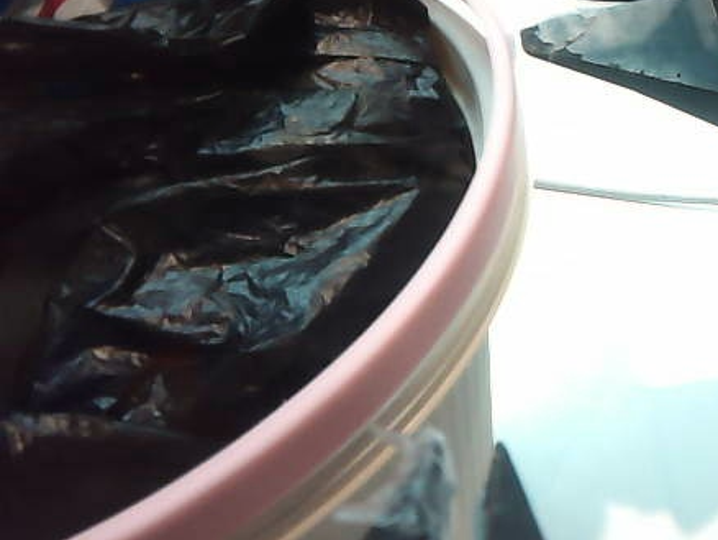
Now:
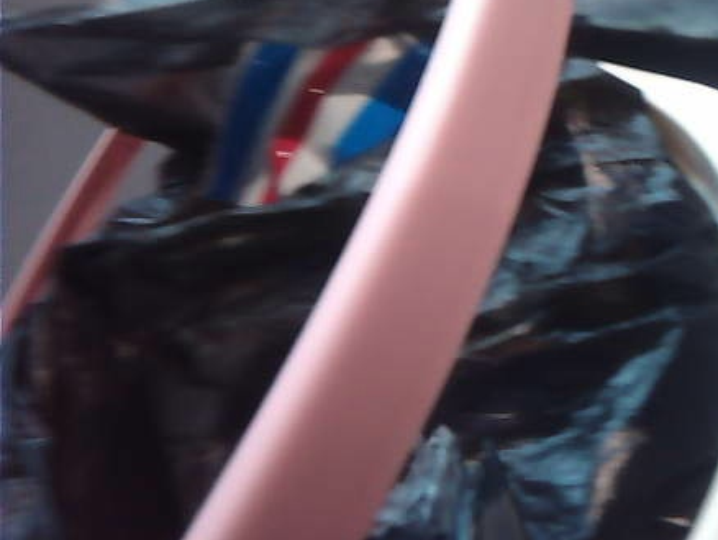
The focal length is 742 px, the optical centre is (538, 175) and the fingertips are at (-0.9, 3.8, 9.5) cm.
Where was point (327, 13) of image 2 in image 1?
out of view
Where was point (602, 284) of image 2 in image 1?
[358, 148]
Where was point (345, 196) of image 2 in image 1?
[134, 31]
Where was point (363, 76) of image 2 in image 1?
out of view
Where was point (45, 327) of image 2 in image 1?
out of view
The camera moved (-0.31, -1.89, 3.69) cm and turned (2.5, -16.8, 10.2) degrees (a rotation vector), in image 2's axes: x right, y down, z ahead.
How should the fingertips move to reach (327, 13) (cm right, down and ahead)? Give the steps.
Match in image 1: out of view, so can't triangulate
Depth ≈ 19.0 cm
Right of the camera = (x - centre x) · depth / focal length = (327 - 538) · 19.0 / 742 = -5.4 cm
Down from the camera = (y - centre y) · depth / focal length = (13 - 175) · 19.0 / 742 = -4.1 cm
Offset = (right, down, depth) - fingertips = (-5.4, -4.1, 19.0) - (-0.9, 3.8, 9.5) = (-4.5, -7.9, 9.5) cm
Between the fingers? no
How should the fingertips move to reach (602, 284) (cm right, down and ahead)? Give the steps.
Match in image 1: (358, 148)
Lens distortion: small
Without the rotation = (358, 148) rotated by (-2.5, 16.8, -10.2) degrees = (579, 193)
Parallax in y = 193 - 284 = -91 px
Pixels from centre = 193 - 175 = 18 px
Depth = (focal length · move down - pixels from centre · move ahead) / parallax = (742 · (-1.89) - 18 · 3.69) / (-91) = (-1402.38 - 66.42) / (-91) = -1468.8 / (-91) = 16.1 cm
Right of the camera = (x - centre x) · depth / focal length = (602 - 538) · 16.1 / 742 = 1.4 cm
Down from the camera = (y - centre y) · depth / focal length = (284 - 175) · 16.1 / 742 = 2.4 cm
Offset = (right, down, depth) - fingertips = (1.4, 2.4, 16.1) - (-0.9, 3.8, 9.5) = (2.3, -1.4, 6.6) cm
Between the fingers? no
